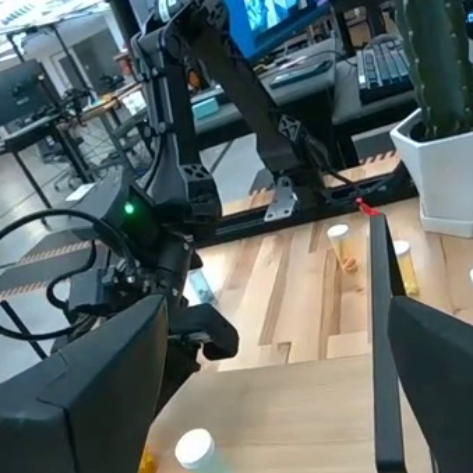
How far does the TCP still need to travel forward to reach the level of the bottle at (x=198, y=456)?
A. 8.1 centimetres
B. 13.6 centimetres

B. 13.6 centimetres

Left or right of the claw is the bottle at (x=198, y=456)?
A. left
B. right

A. left

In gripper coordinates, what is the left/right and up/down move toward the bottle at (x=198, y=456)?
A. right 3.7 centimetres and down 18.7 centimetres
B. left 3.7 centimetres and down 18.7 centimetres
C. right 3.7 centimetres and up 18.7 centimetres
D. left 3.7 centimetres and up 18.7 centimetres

B. left 3.7 centimetres and down 18.7 centimetres

